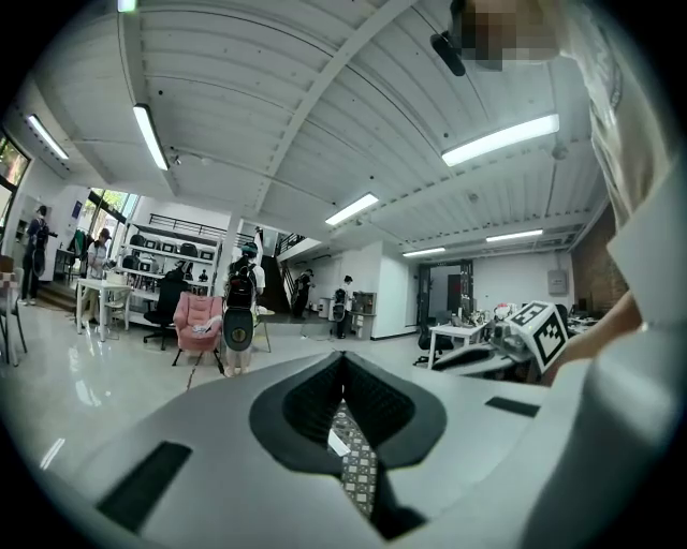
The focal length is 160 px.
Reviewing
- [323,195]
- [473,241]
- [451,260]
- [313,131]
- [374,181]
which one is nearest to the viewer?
[313,131]

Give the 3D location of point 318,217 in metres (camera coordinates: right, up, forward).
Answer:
(-0.568, 1.284, 3.515)

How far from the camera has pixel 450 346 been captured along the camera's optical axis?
216.4 centimetres

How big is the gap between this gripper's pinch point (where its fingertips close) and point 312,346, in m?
3.45

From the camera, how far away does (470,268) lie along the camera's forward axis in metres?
4.05

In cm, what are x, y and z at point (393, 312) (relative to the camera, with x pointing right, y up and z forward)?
(143.0, -111.3, 446.1)

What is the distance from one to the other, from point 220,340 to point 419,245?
184.62 inches

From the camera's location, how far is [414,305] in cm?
497.2

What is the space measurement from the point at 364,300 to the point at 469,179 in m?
3.58

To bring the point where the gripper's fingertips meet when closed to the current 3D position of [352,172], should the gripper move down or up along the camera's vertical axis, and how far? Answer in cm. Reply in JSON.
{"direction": "up", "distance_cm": 150.5}

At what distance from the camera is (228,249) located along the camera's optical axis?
2920mm

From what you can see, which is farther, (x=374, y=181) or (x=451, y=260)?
(x=451, y=260)

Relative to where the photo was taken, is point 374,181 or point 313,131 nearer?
point 313,131

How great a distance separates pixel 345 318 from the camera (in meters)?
4.27

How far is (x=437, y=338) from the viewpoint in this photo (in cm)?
222.0

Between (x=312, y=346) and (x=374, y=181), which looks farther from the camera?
(x=312, y=346)

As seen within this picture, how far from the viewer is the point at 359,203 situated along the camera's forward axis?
2177 mm

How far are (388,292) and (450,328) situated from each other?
2285 millimetres

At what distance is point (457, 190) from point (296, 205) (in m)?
2.84

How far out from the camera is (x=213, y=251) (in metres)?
2.46

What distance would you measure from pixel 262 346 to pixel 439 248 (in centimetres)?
442.1

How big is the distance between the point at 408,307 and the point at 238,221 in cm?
512.9

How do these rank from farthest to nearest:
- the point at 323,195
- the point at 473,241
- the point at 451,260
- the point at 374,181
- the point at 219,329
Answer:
the point at 451,260
the point at 473,241
the point at 323,195
the point at 374,181
the point at 219,329

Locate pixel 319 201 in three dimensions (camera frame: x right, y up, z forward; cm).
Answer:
(-44.0, 133.3, 279.2)

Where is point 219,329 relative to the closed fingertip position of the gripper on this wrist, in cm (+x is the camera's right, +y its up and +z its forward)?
(-160.0, -66.7, 161.7)

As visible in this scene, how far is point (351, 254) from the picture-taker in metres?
4.99

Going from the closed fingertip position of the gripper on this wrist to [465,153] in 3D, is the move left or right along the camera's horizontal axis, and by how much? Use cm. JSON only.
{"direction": "right", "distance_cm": 111.8}
